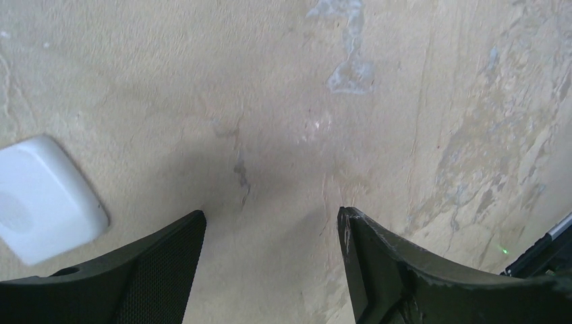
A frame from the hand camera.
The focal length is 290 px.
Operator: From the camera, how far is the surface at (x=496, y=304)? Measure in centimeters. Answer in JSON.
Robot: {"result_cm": 4.5}
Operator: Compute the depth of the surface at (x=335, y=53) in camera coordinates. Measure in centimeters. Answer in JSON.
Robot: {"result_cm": 15.5}
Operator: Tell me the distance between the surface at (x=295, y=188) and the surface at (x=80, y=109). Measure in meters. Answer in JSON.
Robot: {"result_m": 0.109}
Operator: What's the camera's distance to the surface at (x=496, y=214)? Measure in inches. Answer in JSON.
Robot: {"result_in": 9.8}
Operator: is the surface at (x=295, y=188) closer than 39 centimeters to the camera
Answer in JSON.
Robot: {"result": true}
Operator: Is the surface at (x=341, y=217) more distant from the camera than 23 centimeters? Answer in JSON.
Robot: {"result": false}
